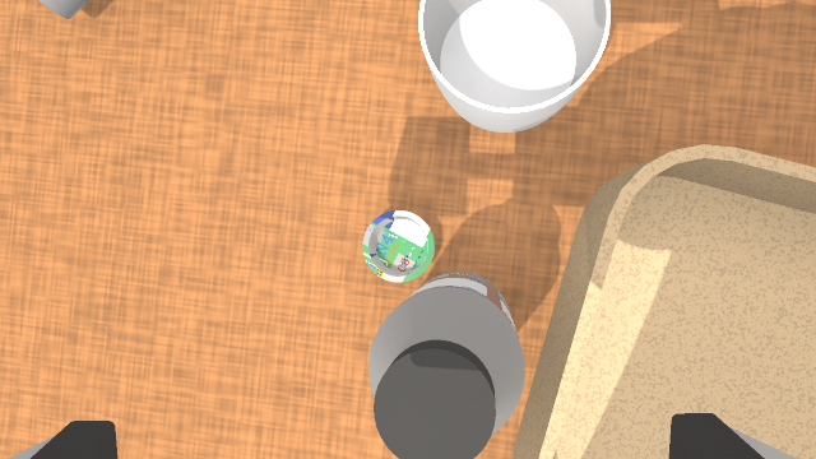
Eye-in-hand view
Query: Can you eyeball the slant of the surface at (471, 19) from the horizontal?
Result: Roughly 0 degrees.
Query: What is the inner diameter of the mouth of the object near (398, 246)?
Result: Roughly 2.8 centimeters.
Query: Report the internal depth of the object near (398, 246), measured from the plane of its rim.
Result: Roughly 1.2 centimeters.
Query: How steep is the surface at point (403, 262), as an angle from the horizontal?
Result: Roughly 0 degrees.
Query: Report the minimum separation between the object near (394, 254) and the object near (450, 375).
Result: Roughly 0.4 centimeters.
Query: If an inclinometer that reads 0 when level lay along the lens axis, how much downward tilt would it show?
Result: Roughly 83 degrees.
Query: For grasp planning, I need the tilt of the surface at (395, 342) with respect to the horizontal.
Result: Roughly 68 degrees.
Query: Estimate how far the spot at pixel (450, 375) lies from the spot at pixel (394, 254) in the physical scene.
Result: Roughly 15.3 centimeters.
